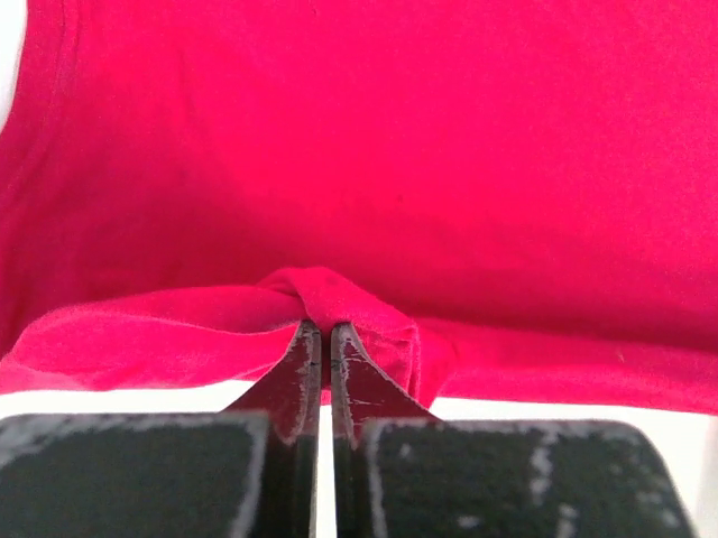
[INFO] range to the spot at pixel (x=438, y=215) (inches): 12
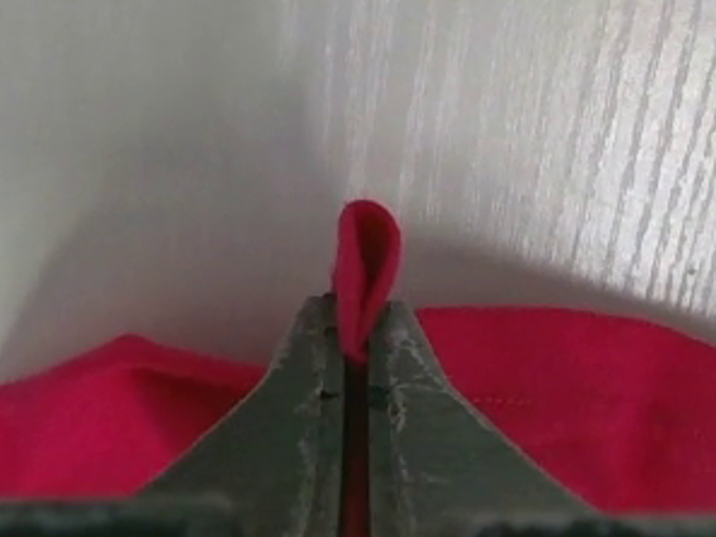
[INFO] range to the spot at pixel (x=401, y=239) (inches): 7
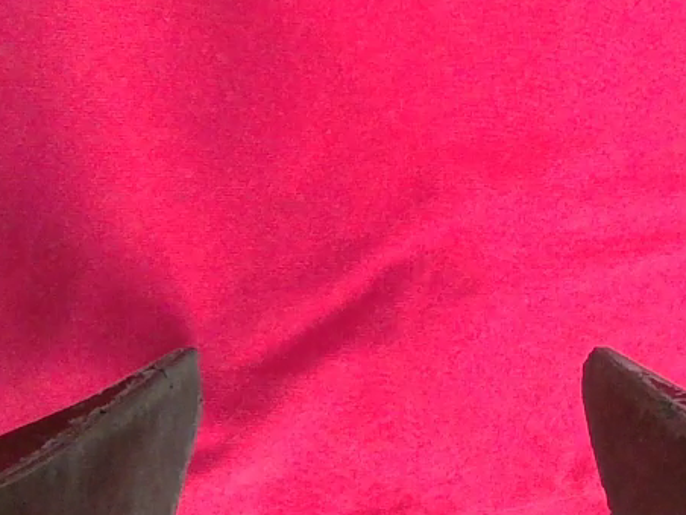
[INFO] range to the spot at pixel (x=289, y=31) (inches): 6
